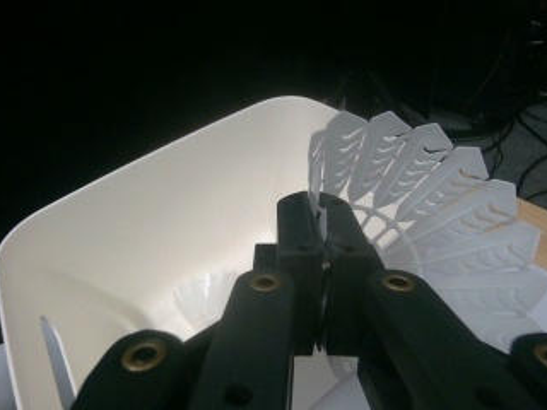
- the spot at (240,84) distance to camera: 137.0 cm
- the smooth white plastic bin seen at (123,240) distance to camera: 30.9 cm
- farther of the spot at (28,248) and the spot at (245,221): the spot at (245,221)
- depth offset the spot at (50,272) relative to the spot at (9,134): -76.9 cm
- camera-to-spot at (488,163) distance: 139.9 cm
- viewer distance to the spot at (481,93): 134.1 cm
